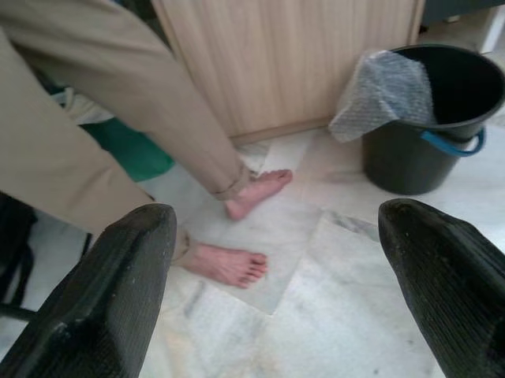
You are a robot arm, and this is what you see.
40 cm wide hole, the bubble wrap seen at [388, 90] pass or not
yes

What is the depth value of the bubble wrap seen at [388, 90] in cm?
68.9 cm

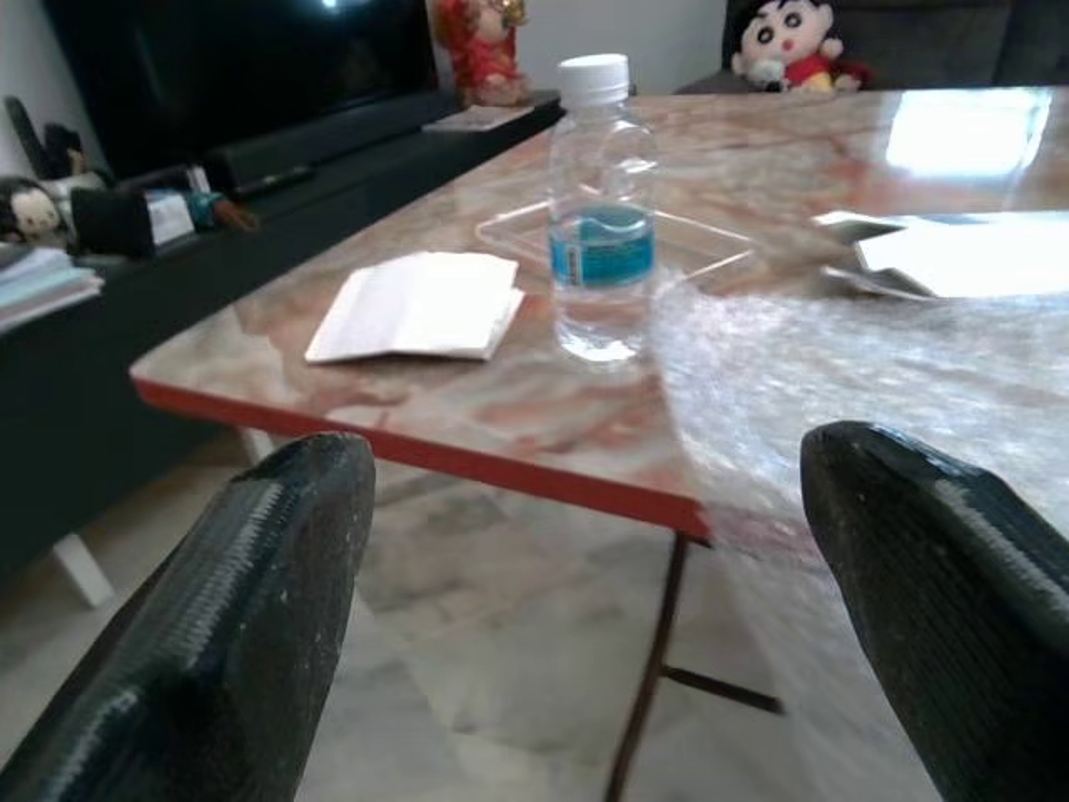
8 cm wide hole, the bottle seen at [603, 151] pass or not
yes

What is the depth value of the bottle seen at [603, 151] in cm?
29.9 cm

